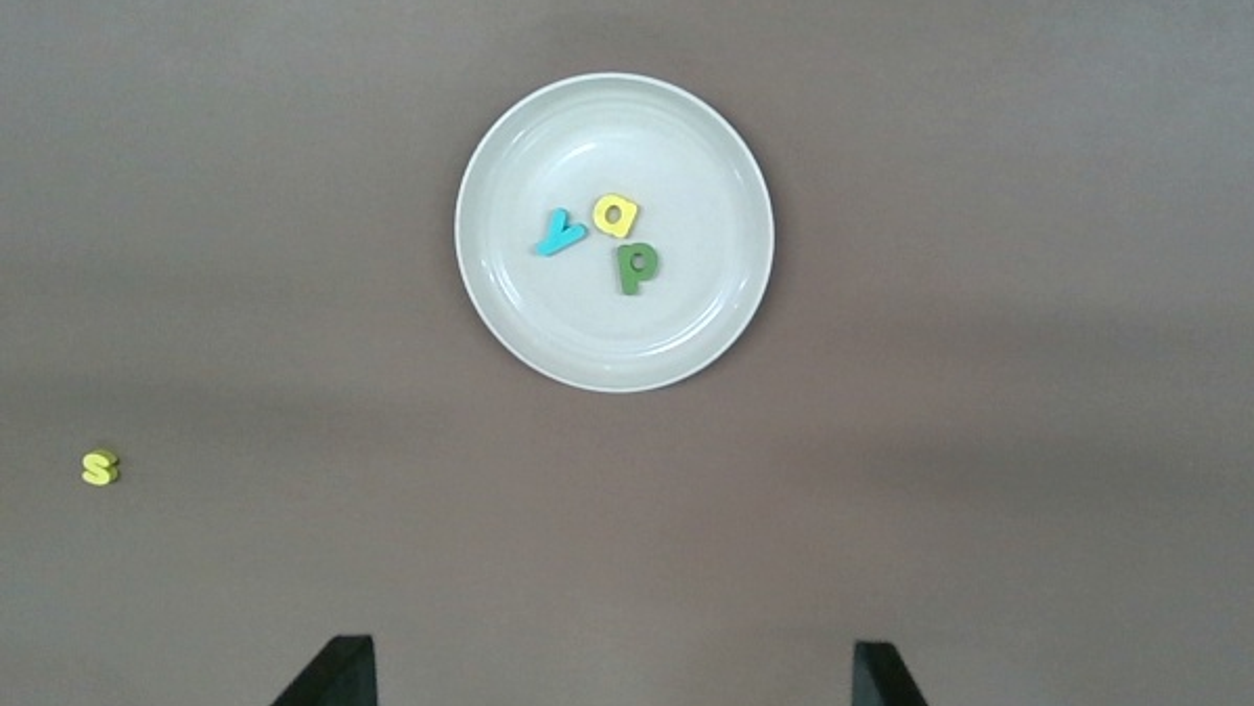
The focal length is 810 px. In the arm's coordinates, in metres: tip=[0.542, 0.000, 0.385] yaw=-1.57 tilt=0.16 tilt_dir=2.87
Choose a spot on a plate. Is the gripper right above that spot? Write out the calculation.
Plate: pixel (616, 296)
Spot straight below the gripper: (677, 301)
Gap right in the image ≈ -0.040 m
Gap up in the image ≈ 0.004 m
Image right, in the arm's axes = (cos(yaw), sin(yaw)) = (cos(-1.57), sin(-1.57)) = (0.001, -1.000)
Image up, in the arm's axes = (-sin(yaw), cos(yaw)) = (1.000, 0.001)
Move = gap right × image right + gap up × image up = -0.040 × (0.001, -1.000) + 0.004 × (1.000, 0.001) = (0.004, 0.040) m
Target = tip + move = (0.542, 0.000) + (0.004, 0.040) = (0.546, 0.040) m
Distance to move = √(0.004² + 0.040²) = 0.040 m
Lined up (within 0.02 m)? 0.040 ≥ 0.02, so no
